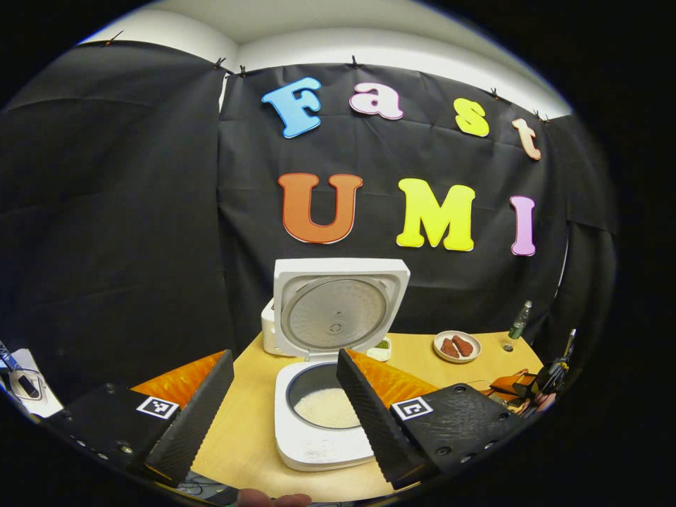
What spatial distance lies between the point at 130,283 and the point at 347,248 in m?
0.769

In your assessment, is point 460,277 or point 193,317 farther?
point 460,277

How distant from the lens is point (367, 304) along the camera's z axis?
1.268ft

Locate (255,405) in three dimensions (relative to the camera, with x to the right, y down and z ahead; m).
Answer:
(-0.164, 0.398, 0.375)

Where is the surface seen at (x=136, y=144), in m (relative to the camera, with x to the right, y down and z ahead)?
(-0.593, -0.403, 0.400)

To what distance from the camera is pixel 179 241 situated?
2.082 ft

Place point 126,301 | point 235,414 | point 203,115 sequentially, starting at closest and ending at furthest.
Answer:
1. point 235,414
2. point 126,301
3. point 203,115

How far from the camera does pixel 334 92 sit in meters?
0.708

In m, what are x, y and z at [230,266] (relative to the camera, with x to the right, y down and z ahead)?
(-0.441, 0.062, 0.852)

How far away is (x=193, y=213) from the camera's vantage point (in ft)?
2.210

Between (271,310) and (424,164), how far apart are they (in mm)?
794

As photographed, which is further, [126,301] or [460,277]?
[460,277]

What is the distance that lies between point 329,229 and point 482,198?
2.147 ft

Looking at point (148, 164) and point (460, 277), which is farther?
point (460, 277)

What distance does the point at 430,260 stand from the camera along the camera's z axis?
2.688 feet

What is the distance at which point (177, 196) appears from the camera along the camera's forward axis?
0.600 metres

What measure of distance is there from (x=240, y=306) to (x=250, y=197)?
1.744ft

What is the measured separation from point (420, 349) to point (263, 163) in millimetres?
949

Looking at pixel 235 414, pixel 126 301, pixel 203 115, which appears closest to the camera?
pixel 235 414

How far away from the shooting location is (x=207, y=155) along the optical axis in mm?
682

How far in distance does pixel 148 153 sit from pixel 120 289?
19.91 inches

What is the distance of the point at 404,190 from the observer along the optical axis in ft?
2.577

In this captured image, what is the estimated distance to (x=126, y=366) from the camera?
0.402 meters
